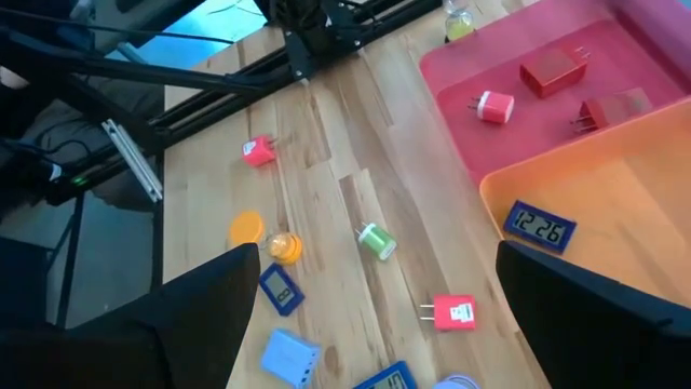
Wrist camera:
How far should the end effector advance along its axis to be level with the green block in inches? 10.5
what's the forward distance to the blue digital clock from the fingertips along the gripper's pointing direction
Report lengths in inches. 9.1
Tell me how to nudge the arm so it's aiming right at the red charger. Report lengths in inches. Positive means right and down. 3.5, 6.9
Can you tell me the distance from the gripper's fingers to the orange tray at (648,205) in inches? 14.6
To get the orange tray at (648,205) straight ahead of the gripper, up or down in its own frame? down
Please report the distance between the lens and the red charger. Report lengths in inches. 13.5
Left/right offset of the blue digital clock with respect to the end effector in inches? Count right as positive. 7.3
